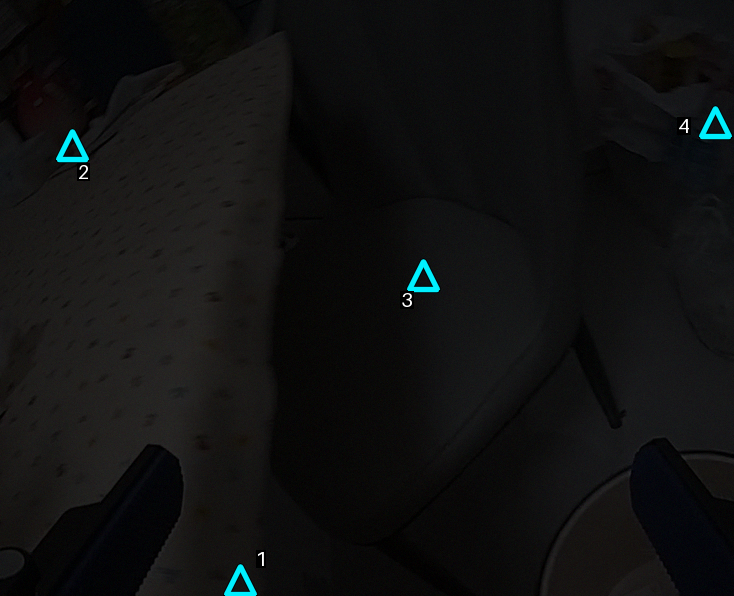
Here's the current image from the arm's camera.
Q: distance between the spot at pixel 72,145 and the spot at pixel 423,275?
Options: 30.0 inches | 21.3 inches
21.3 inches
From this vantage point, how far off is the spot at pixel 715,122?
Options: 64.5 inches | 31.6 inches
31.6 inches
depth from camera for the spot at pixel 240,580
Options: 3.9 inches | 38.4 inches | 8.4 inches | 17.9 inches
8.4 inches
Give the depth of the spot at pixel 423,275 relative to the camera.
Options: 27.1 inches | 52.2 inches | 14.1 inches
27.1 inches
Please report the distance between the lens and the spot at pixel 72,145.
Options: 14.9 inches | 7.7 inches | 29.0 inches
29.0 inches
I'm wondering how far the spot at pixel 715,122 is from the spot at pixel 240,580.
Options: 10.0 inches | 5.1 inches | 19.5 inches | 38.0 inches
38.0 inches
